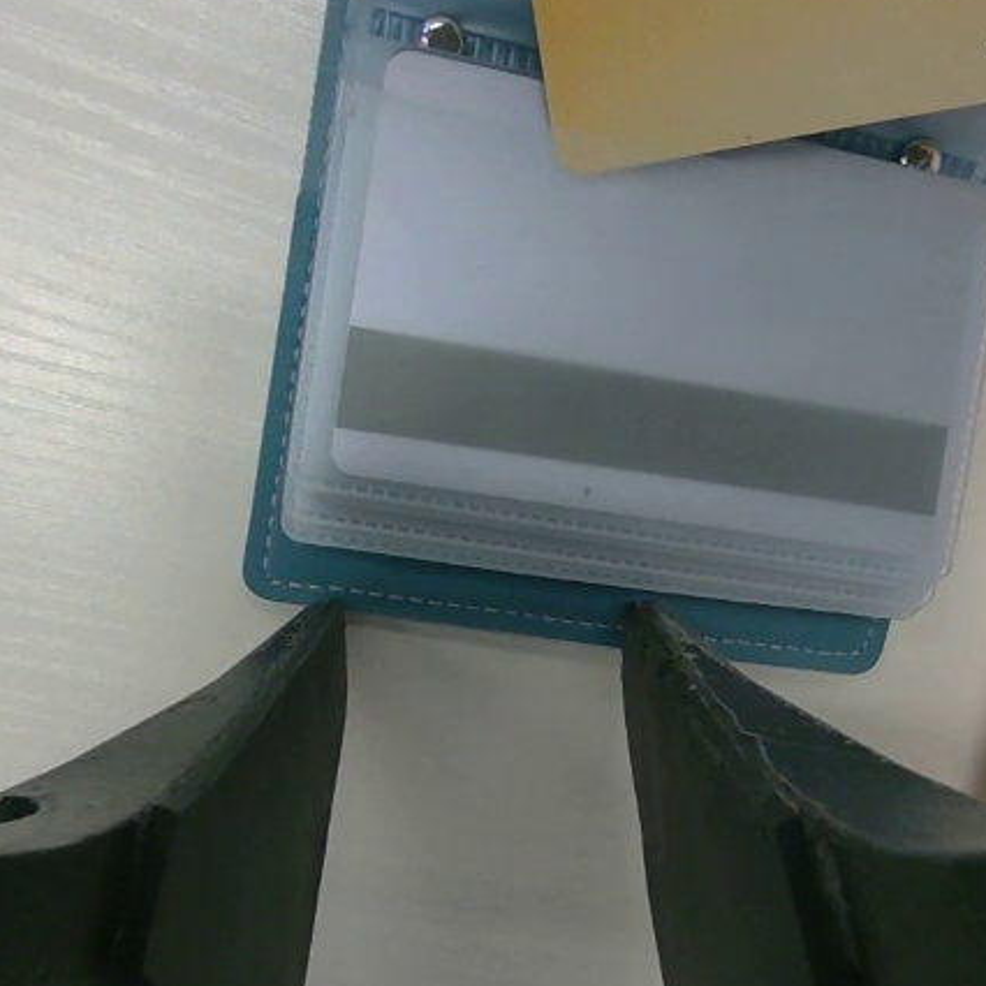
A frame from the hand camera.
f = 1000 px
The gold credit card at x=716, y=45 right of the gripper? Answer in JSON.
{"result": true}
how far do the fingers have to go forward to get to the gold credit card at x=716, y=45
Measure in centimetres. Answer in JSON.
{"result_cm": 4}
